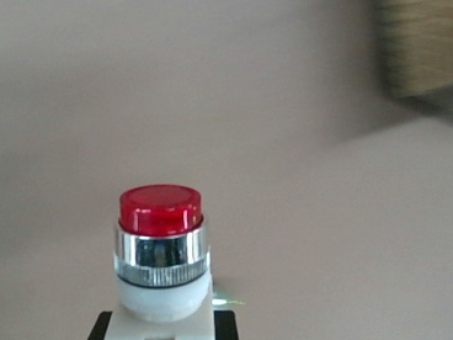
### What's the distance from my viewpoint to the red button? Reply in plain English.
That's 13.6 centimetres.

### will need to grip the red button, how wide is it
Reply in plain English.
My estimate is 2.4 centimetres.

